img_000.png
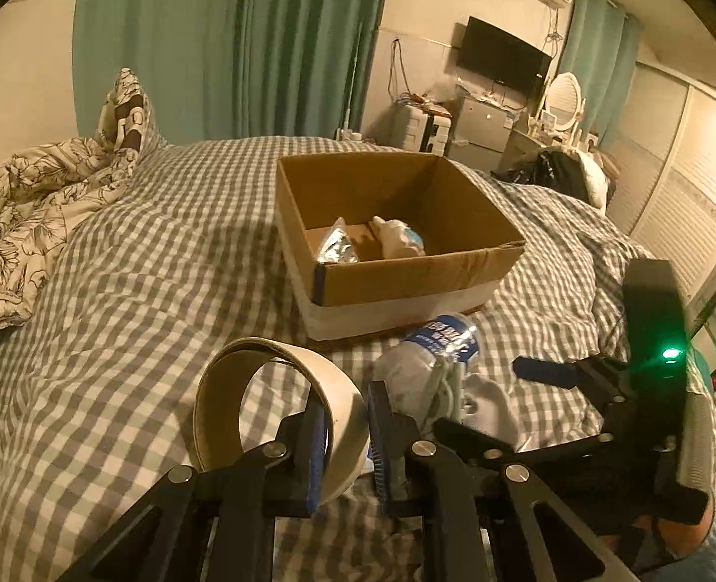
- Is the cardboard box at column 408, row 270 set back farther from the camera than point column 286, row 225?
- no
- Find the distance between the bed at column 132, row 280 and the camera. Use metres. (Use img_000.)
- 0.239 m
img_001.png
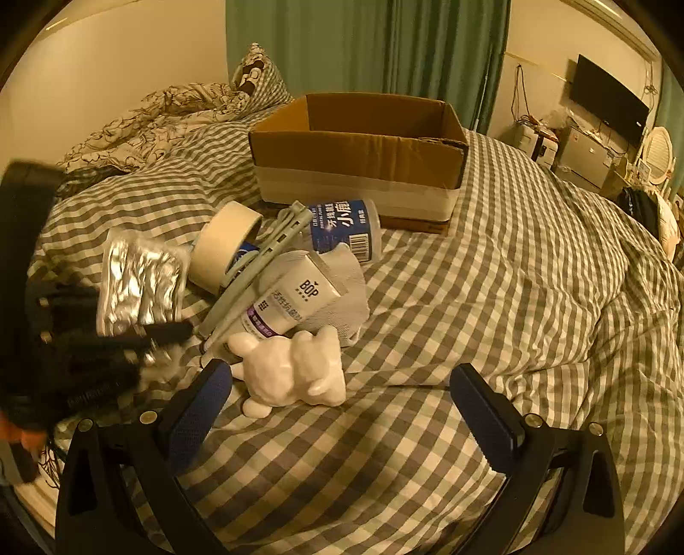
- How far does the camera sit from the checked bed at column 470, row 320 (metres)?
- 0.189 m
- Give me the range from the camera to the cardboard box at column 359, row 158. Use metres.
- 0.219 m
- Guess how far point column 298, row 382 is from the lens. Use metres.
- 0.134 m
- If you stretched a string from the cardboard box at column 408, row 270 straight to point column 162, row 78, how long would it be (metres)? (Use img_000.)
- 1.229 m
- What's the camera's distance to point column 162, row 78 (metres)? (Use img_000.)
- 0.776 m
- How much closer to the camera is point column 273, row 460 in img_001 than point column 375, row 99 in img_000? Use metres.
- 1.761 m
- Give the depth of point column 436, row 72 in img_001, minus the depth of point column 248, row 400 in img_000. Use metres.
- 1.273 m
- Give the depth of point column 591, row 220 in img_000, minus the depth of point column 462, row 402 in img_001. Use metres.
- 0.520 m
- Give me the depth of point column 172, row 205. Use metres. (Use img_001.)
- 0.226 m
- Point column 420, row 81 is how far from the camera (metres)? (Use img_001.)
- 1.587 m
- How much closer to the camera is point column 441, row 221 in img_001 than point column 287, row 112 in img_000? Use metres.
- 1.625 m
